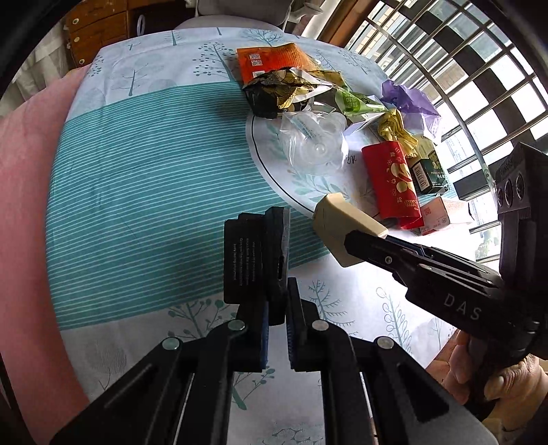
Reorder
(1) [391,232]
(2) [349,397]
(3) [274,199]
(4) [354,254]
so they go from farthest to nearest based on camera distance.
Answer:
1. (1) [391,232]
2. (3) [274,199]
3. (4) [354,254]
4. (2) [349,397]

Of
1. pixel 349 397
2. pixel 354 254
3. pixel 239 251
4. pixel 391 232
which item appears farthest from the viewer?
pixel 391 232

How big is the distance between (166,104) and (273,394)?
0.299 metres

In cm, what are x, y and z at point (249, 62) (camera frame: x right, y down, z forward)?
(-3.1, -21.8, 20.6)

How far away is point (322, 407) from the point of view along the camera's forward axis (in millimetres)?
147

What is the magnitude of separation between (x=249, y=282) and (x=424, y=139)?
34.2 centimetres

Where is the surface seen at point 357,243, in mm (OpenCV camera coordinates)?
(58, 8, 136)

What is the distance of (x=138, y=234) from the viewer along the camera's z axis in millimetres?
141

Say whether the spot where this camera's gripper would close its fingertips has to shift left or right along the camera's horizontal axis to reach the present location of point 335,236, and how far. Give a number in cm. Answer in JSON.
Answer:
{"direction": "right", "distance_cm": 5.0}

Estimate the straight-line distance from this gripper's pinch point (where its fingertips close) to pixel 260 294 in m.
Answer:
0.030

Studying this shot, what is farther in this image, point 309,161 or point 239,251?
point 309,161

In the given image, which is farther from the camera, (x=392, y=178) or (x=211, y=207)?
(x=392, y=178)

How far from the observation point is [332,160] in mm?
162

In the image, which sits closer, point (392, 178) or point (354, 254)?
point (354, 254)

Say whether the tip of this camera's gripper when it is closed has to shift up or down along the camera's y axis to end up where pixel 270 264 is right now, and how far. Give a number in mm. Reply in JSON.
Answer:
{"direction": "up", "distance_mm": 19}

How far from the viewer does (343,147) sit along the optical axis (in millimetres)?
155

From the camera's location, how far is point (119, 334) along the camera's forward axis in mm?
117

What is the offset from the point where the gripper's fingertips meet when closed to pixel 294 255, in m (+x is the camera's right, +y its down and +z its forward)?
(0.019, -0.014, 0.047)

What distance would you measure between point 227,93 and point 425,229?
0.304 metres

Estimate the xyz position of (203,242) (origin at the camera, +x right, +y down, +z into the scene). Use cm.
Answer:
(-5.4, 0.8, 15.7)

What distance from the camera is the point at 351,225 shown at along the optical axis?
151 mm

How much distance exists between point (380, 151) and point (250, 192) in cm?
15.6

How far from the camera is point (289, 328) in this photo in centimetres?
8.4

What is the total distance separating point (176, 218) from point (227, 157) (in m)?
0.072

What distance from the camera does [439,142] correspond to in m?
0.255

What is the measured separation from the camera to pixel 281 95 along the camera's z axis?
15.7 centimetres

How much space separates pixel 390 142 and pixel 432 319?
0.246m
